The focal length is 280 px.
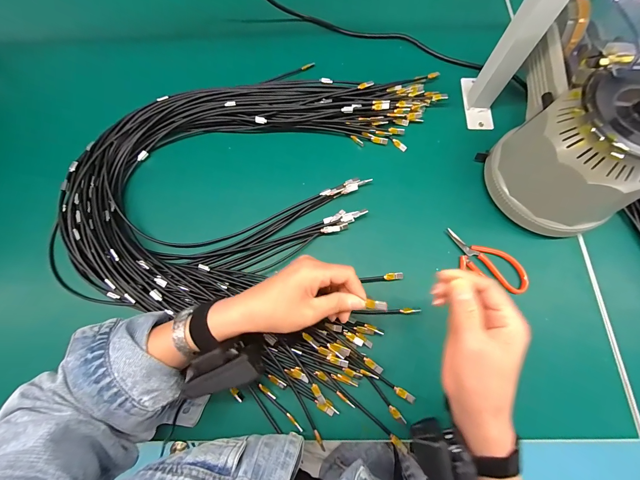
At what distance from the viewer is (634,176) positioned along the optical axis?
0.916 feet

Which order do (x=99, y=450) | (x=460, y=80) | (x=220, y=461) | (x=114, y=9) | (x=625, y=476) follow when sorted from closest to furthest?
(x=220, y=461) < (x=99, y=450) < (x=460, y=80) < (x=114, y=9) < (x=625, y=476)

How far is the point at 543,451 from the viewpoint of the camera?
1.569 m

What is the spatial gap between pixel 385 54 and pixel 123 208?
0.487 meters

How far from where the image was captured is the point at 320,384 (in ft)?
1.078

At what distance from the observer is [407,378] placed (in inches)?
13.31

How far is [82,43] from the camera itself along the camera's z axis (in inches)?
30.18

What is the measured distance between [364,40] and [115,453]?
655mm

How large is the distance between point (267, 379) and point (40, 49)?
0.914m

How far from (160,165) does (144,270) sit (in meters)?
0.180

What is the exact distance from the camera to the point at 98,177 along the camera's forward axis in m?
0.403

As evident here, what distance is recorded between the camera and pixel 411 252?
38.1cm

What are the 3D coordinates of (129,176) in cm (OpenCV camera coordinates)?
(-28.9, -9.6, 42.9)

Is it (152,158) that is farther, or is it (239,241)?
(152,158)

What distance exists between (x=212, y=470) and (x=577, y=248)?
483 mm

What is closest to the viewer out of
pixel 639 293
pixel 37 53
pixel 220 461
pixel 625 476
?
pixel 220 461

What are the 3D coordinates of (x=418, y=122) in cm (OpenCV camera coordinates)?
(15.1, -18.2, 43.8)

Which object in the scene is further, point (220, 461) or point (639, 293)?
point (639, 293)

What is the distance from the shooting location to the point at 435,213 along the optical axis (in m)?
0.396

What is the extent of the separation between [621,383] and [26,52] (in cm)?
120.5

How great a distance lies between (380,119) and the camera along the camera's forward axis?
42.9 centimetres

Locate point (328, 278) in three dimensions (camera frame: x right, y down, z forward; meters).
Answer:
(0.007, 0.035, 0.262)
